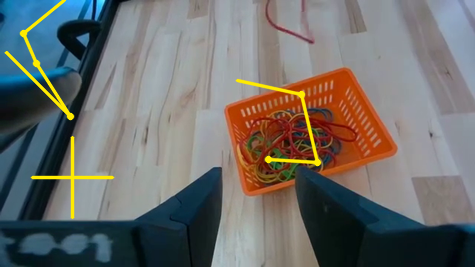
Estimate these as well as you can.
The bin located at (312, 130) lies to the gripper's right.
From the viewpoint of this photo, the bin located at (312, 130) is 28.9 cm away.
